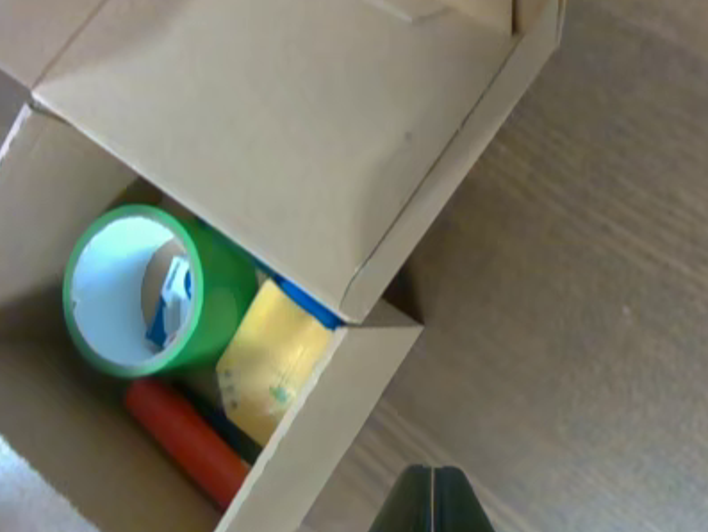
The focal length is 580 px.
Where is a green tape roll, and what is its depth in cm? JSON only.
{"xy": [132, 229], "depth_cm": 31.9}
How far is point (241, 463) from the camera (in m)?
0.30
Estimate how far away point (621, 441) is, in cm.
28.0
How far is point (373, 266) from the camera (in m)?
0.22
